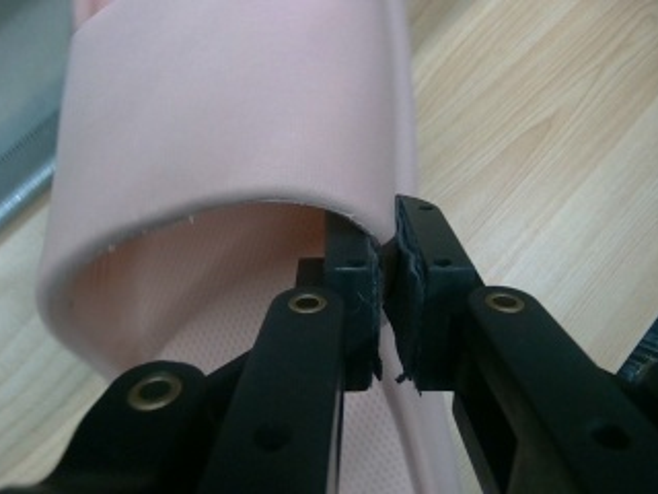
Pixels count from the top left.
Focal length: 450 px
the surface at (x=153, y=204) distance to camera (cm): 10
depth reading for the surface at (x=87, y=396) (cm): 22
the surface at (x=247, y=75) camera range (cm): 11
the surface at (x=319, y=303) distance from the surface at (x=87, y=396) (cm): 19
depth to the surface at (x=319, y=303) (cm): 8
